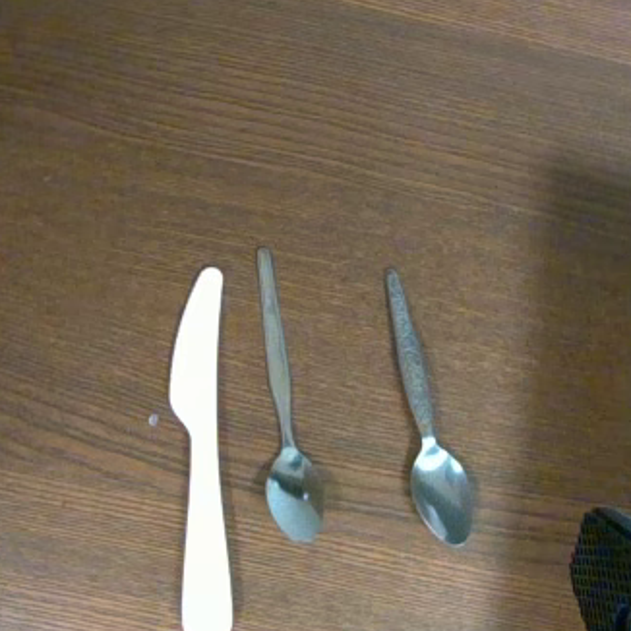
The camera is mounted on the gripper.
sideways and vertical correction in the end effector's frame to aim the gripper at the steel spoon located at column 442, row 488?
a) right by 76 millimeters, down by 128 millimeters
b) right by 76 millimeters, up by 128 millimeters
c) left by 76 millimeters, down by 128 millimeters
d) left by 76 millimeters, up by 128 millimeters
a
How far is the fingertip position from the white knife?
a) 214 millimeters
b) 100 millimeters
a
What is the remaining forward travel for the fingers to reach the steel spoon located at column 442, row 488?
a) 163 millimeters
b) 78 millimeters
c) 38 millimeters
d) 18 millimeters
a
